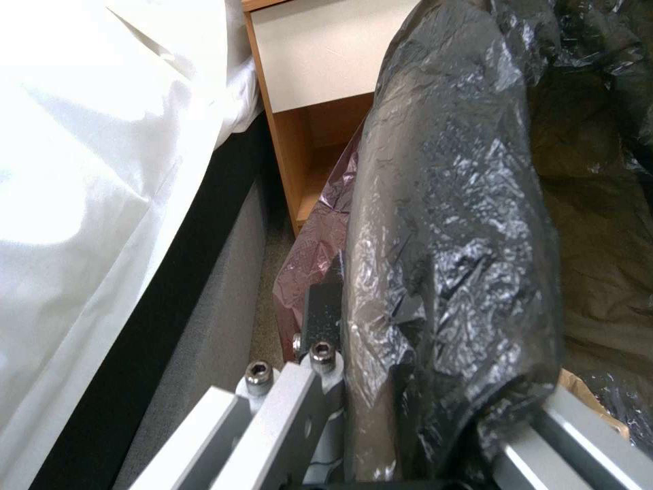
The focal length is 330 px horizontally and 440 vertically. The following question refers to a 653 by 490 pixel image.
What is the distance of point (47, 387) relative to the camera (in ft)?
0.758

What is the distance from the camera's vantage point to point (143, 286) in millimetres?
312

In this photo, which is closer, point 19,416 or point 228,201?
point 19,416

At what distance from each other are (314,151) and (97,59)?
71.3 cm

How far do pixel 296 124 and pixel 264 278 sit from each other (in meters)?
0.284

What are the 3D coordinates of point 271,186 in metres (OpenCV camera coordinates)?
(-0.135, -0.118, 0.842)

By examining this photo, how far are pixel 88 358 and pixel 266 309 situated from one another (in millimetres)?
465

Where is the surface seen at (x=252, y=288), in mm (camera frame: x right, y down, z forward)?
(-152, 64, 693)

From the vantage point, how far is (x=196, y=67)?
0.361 m

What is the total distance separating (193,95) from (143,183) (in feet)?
0.313

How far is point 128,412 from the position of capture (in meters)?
0.358

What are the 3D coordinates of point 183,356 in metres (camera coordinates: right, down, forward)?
(-0.191, 0.110, 0.446)

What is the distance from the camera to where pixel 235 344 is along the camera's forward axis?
58.3 centimetres

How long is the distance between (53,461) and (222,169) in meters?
0.366

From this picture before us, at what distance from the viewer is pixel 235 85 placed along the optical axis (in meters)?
0.543

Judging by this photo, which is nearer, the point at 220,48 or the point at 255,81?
the point at 220,48

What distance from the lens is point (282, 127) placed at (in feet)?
2.286

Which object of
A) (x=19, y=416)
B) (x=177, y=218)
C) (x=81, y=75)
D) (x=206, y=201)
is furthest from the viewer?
(x=206, y=201)

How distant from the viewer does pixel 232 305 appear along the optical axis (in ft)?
1.915

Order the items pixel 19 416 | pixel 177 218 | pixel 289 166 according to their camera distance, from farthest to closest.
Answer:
pixel 289 166 → pixel 177 218 → pixel 19 416

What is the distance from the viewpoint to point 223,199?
56.2 cm

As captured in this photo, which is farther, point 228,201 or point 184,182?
point 228,201

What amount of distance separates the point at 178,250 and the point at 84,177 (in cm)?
18.1
